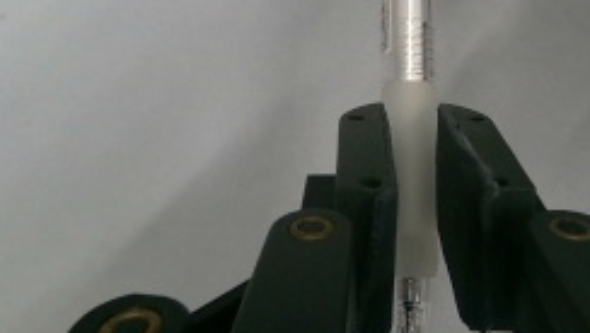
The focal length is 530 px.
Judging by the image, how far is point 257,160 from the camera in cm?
14.9

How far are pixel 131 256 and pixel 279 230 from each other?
0.257 ft

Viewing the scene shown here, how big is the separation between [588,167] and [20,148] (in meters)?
0.166

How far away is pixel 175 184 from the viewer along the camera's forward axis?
0.146 metres

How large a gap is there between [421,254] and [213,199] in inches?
2.59

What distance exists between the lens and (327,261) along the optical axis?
68mm

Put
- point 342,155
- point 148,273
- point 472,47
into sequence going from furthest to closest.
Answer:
point 472,47 > point 148,273 > point 342,155

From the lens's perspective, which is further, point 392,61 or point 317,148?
point 317,148

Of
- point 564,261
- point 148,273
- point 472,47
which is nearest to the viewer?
point 564,261

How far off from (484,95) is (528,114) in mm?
16

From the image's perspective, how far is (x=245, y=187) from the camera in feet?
0.484

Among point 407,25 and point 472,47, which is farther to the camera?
point 472,47

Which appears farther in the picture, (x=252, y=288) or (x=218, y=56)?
(x=218, y=56)

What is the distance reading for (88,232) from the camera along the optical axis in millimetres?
142

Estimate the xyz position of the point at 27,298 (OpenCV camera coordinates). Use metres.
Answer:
(-0.063, 0.031, 0.137)

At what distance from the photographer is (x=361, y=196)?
79mm

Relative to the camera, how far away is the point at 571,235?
6.7 cm

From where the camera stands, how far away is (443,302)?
147mm

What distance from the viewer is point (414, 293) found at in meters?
0.099

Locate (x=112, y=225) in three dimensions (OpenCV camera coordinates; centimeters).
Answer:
(-4.5, 1.5, 14.2)

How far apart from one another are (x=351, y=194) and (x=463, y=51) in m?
0.105

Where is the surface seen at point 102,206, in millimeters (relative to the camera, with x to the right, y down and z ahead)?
(-48, 10, 143)

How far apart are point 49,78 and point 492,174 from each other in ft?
0.393
